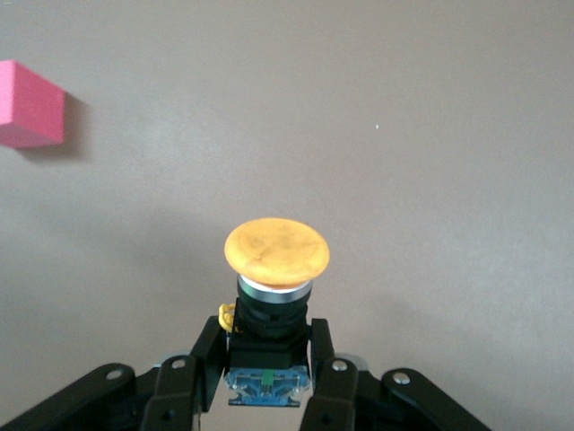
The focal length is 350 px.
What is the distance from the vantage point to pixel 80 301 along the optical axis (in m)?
0.338

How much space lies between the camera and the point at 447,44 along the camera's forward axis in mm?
315

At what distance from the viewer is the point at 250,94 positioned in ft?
1.101

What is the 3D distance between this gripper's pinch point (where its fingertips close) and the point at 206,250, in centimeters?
17.8

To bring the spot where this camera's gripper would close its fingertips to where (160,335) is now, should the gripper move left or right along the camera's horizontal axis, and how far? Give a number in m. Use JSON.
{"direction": "left", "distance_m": 0.111}

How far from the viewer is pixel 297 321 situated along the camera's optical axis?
0.134m

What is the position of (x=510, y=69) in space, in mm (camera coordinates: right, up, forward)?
(196, 133, 305)

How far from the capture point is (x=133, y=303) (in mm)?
330

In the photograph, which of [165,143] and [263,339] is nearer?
[263,339]

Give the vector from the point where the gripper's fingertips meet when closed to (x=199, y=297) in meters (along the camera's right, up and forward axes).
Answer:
(-0.073, -0.010, 0.158)

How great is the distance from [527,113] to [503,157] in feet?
0.145

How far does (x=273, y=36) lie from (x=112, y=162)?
0.204 m

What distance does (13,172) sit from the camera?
0.361 metres

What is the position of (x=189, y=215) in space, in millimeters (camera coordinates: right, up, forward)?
(-95, 3, 331)

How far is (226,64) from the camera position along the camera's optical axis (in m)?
0.342

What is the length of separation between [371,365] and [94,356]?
25.9cm

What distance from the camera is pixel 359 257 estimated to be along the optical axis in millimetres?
306

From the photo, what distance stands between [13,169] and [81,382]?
35.8 cm

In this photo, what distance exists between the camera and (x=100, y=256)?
340mm

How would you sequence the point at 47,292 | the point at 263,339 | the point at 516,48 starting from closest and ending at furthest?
the point at 263,339
the point at 516,48
the point at 47,292

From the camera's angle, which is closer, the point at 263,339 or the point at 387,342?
the point at 263,339

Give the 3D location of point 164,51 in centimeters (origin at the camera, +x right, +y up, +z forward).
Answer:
(-12.8, 17.1, 35.3)

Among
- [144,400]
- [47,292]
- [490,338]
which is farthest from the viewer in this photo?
[47,292]

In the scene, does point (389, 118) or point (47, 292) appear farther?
point (47, 292)

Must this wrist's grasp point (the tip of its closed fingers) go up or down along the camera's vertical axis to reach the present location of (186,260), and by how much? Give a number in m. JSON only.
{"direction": "up", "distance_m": 0.023}

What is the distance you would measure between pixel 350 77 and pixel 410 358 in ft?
0.840

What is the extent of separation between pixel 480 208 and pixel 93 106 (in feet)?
1.269
